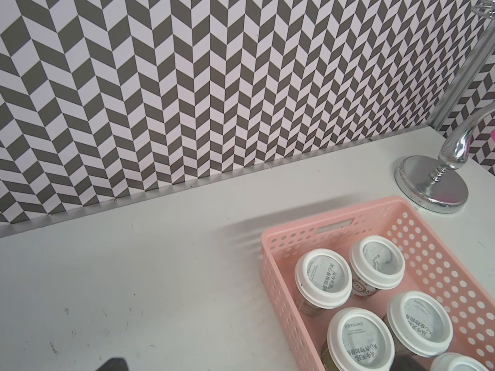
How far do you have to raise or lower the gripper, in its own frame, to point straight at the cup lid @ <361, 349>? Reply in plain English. Shift 17.7 centimetres down.
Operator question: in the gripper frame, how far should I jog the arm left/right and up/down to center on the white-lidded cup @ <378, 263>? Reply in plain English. Shift 18.4 centimetres right and 14.7 centimetres down.
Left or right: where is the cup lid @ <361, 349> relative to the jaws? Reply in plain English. Right, as far as I can tell.
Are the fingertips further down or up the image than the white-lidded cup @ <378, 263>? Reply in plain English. In the image, the fingertips appear further down.
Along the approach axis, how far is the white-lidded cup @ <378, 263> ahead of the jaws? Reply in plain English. It's 24.4 centimetres.
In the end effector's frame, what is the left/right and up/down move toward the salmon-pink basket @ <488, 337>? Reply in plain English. Move 31.6 centimetres right and 21.2 centimetres down.
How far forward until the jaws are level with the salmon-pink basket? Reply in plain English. Around 18.2 centimetres to go.
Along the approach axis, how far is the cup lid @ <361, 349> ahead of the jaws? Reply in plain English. It's 14.0 centimetres.
